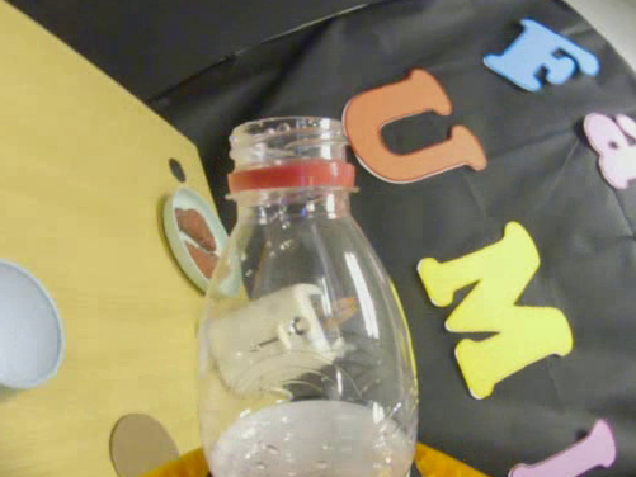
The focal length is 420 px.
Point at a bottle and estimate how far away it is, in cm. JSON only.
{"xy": [309, 390], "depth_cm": 9.1}
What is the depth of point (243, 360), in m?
0.093
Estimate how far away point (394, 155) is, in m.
0.922
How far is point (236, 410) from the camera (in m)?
0.094
